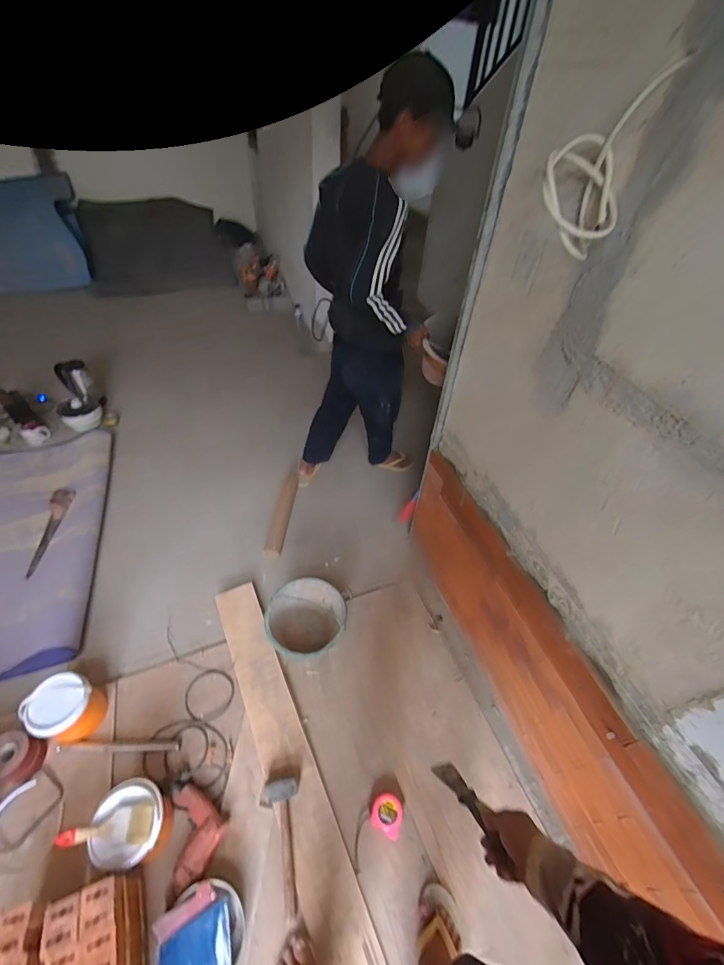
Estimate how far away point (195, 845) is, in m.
1.023
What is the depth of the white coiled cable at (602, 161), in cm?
59.0
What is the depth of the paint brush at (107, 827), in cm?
96.1
